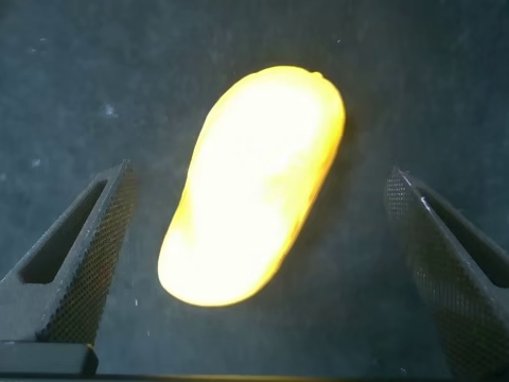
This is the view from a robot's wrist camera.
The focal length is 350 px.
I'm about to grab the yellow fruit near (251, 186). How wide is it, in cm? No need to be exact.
approx. 5 cm
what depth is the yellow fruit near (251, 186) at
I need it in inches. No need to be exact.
approx. 5 in
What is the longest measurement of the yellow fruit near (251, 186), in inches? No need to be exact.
approx. 4 in
